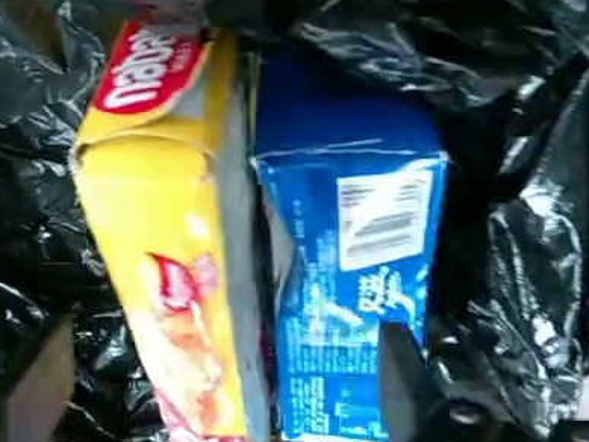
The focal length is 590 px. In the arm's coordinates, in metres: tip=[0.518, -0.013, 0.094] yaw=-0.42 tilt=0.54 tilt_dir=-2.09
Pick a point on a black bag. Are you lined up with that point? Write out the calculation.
Black bag: pixel (529, 31)
Going straight down, the gripper lands at: (228, 324)
Error right in the picture ≈ 0.077 m
Error up in the picture ≈ 0.063 m
Picture right, in the arm's axes = (cos(yaw), sin(yaw)) = (cos(-0.42), sin(-0.42)) = (0.913, -0.408)
Picture up, in the arm's axes = (-sin(yaw), cos(yaw)) = (0.408, 0.913)
Move = error right * picture right + error up * picture up = 0.077 * (0.913, -0.408) + 0.063 * (0.408, 0.913) = (0.096, 0.026) m
Goal = tip + move = (0.518, -0.013) + (0.096, 0.026) = (0.614, 0.013) m
Length of the move = sqrt(0.096^2 + 0.026^2) = 0.099 m
Lined up (within 0.02 m)? 0.099 >= 0.02, so no
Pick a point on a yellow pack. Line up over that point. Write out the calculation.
Yellow pack: pixel (167, 288)
Going straight down, the gripper lands at: (228, 324)
Error right in the picture ≈ -0.014 m
Error up in the picture ≈ 0.018 m
Picture right, in the arm's axes = (cos(yaw), sin(yaw)) = (cos(-0.42), sin(-0.42)) = (0.913, -0.408)
Picture up, in the arm's axes = (-sin(yaw), cos(yaw)) = (0.408, 0.913)
Move = error right * picture right + error up * picture up = -0.014 * (0.913, -0.408) + 0.018 * (0.408, 0.913) = (-0.005, 0.022) m
Goal = tip + move = (0.518, -0.013) + (-0.005, 0.022) = (0.513, 0.009) m
Length of the move = sqrt((-0.005)^2 + 0.022^2) = 0.023 m
Lined up to begin with (within 0.02 m)? 0.023 >= 0.02, so no
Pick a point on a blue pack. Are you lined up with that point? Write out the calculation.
Blue pack: pixel (356, 258)
Going straight down, the gripper lands at: (228, 324)
Error right in the picture ≈ 0.036 m
Error up in the picture ≈ -0.002 m
Picture right, in the arm's axes = (cos(yaw), sin(yaw)) = (cos(-0.42), sin(-0.42)) = (0.913, -0.408)
Picture up, in the arm's axes = (-sin(yaw), cos(yaw)) = (0.408, 0.913)
Move = error right * picture right + error up * picture up = 0.036 * (0.913, -0.408) + (-0.002) * (0.408, 0.913) = (0.032, -0.017) m
Goal = tip + move = (0.518, -0.013) + (0.032, -0.017) = (0.550, -0.030) m
Length of the move = sqrt(0.032^2 + (-0.017)^2) = 0.036 m
Lined up (within 0.02 m)? 0.036 >= 0.02, so no
